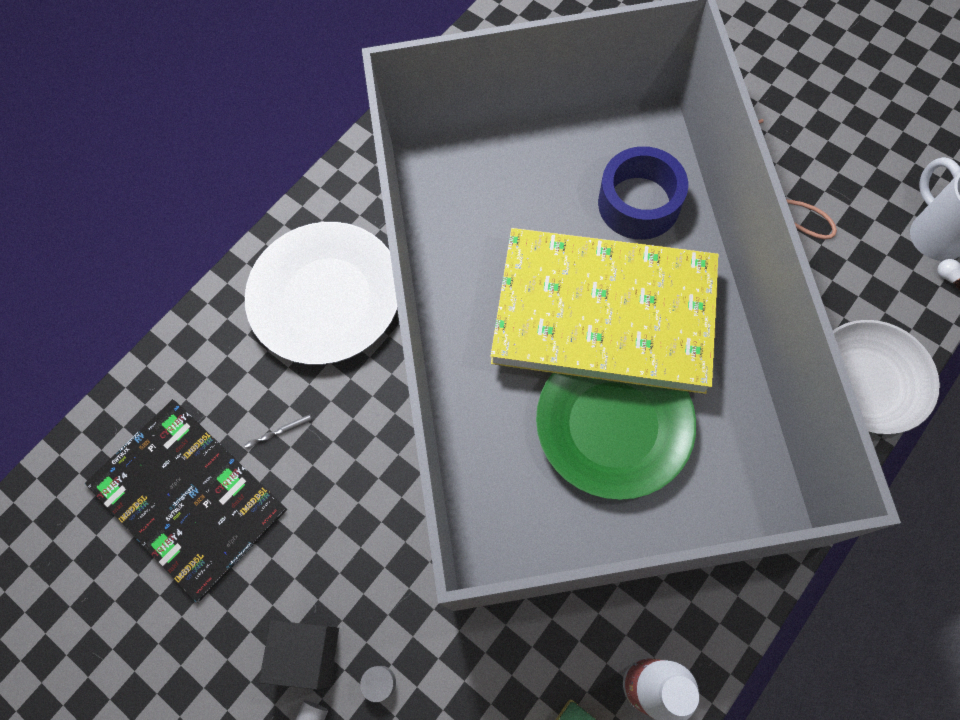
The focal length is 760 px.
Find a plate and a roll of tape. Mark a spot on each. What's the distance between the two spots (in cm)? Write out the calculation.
Plate: pixel (615, 434), depth ≈ 85.4 cm
Roll of tape: pixel (653, 171), depth ≈ 95.3 cm
Difference across the image ≈ 32.5 cm
Depth difference = 95.3 - 85.4 = 9.9 cm
Distance = sqrt(difference across the image^2 + depth difference^2) = sqrt(32.5^2 + 9.9^2) = 34.0 cm
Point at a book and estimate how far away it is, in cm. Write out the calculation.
Position in the image: (607, 310)
Edges: (500, 297), (714, 324)
Size in the image = sqrt((714 - 500)^2 + (324 - 297)^2) = 216 px
True size ≈ 24.2 cm
Depth = focal length * true size / size in the image = 760 * 24.2 / 216 = 85.1 cm
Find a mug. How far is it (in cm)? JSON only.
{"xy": [939, 216], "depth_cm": 87.0}
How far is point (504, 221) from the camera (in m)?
0.960
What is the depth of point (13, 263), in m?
2.047
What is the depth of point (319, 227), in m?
0.946
